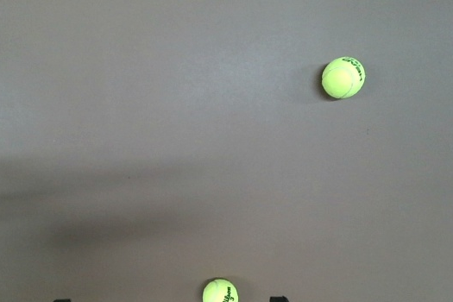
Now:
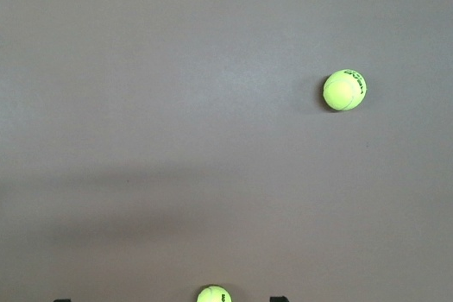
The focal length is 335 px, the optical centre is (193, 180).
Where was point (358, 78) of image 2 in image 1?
[357, 65]
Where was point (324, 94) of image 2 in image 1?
[323, 82]
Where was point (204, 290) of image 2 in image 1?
[209, 283]
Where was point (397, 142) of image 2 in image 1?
[397, 128]
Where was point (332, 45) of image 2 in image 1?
[329, 33]
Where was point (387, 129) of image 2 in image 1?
[387, 116]
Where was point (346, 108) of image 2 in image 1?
[345, 96]
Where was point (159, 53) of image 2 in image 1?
[155, 48]
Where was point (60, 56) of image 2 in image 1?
[56, 54]
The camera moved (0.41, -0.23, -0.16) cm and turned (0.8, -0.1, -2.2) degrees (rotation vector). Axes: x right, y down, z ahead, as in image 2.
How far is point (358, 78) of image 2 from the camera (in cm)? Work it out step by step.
Match in image 1: (357, 65)
Lens distortion: small
Corrected for the turn = (357, 65) rotated by (-0.8, 0.1, 2.2) degrees = (361, 76)
Parallax in x = 361 - 358 = 3 px, too small to triangulate
Depth ~ 54.3 cm
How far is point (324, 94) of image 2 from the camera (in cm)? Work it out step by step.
Match in image 1: (323, 82)
Lens distortion: small
Corrected for the turn = (323, 82) rotated by (-0.8, 0.1, 2.2) degrees = (327, 92)
Parallax in x = 327 - 324 = 3 px, too small to triangulate
Depth ~ 57.1 cm
